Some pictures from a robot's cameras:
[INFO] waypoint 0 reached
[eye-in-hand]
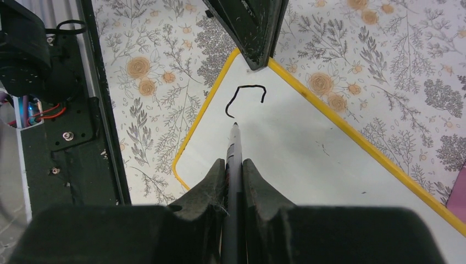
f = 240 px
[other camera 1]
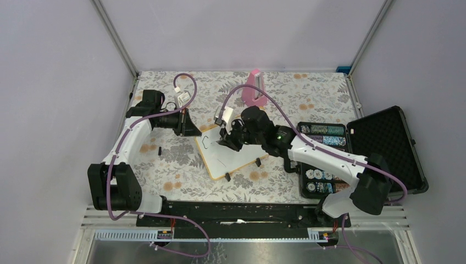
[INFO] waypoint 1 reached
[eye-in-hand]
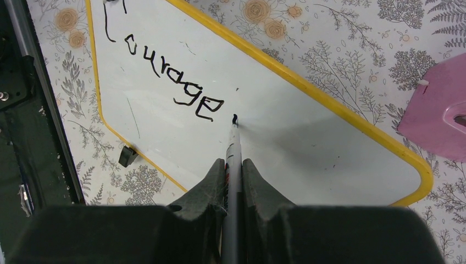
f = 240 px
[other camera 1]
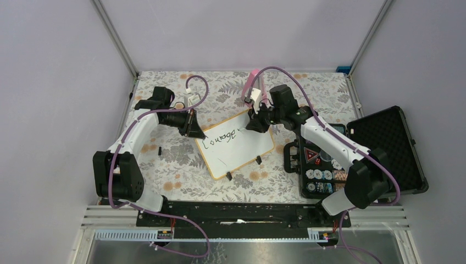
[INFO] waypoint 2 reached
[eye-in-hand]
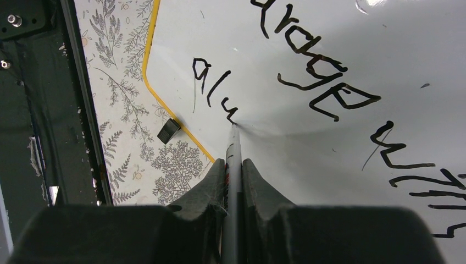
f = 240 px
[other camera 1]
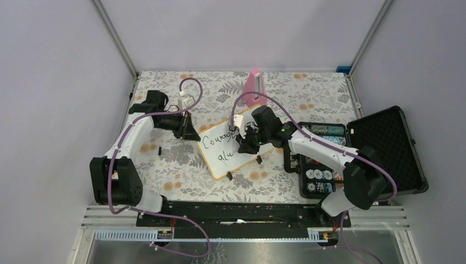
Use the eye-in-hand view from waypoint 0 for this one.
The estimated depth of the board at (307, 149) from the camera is 21.1 cm.
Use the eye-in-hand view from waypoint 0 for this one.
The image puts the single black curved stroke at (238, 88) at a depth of 22.2 cm.
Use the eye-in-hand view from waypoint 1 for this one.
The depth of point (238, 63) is 16.2 cm.
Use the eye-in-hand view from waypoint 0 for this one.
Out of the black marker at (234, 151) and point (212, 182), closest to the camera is point (212, 182).
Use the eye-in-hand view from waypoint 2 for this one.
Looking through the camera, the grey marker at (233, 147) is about 15.4 cm away.
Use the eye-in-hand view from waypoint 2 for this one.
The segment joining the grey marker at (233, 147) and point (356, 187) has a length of 8.3 cm.
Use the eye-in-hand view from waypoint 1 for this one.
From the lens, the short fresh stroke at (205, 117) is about 20.9 cm away.
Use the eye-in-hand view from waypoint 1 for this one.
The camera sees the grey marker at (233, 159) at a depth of 14.1 cm.
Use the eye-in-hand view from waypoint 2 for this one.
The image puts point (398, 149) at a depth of 12.3 cm.
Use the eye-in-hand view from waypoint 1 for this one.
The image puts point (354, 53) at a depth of 32.8 cm.
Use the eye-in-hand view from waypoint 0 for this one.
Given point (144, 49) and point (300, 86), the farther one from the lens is point (144, 49).
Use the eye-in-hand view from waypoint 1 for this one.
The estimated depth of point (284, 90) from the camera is 15.5 cm.
